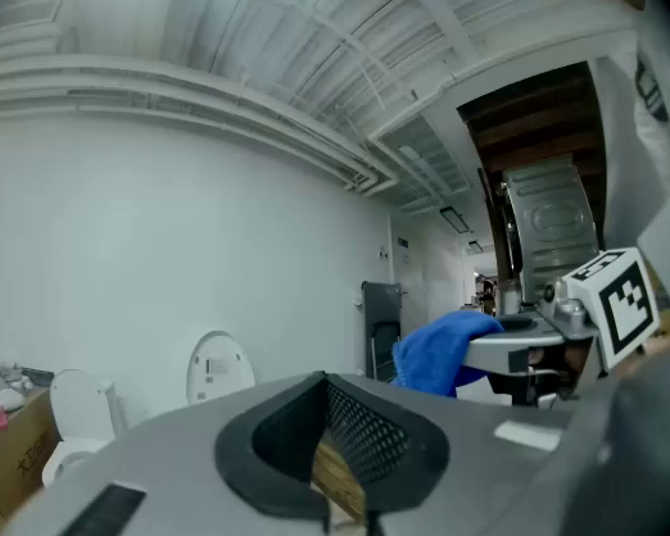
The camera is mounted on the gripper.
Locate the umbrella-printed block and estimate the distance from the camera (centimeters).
can't see any umbrella-printed block

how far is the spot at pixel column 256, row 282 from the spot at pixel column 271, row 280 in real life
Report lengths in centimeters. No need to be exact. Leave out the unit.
13

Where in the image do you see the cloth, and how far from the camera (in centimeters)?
column 437, row 348, 16 centimetres

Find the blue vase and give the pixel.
no blue vase in view

